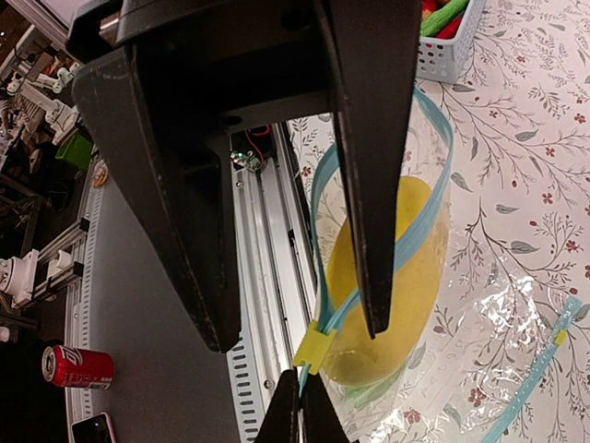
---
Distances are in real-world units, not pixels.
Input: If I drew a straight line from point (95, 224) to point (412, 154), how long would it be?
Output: about 25.5 in
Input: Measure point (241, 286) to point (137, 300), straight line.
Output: about 8.1 in
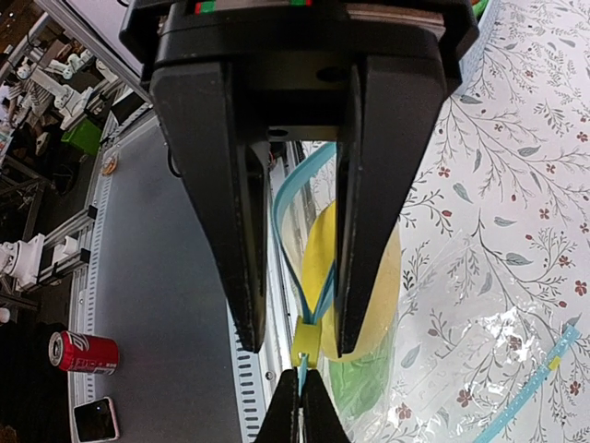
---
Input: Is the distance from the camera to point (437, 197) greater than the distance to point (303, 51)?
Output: yes
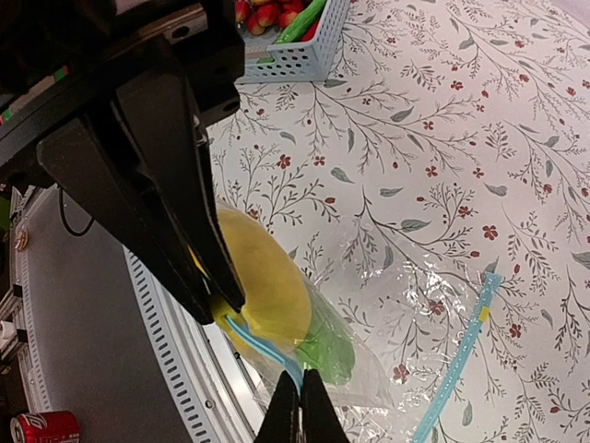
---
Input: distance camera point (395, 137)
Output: about 13.9 in
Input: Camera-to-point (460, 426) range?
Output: about 9.1 in
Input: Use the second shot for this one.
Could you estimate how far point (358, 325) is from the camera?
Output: about 3.6 in
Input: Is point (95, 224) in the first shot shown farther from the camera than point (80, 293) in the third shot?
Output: yes
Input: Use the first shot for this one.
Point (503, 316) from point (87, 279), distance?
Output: about 27.5 in
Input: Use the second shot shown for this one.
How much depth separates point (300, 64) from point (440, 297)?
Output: about 9.2 in
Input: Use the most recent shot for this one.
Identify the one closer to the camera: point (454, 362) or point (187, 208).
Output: point (187, 208)
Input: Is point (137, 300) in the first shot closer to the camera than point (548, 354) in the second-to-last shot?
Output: no
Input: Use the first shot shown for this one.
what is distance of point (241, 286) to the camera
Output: about 14.9 in
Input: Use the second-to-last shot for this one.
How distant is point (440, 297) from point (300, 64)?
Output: about 11.8 in
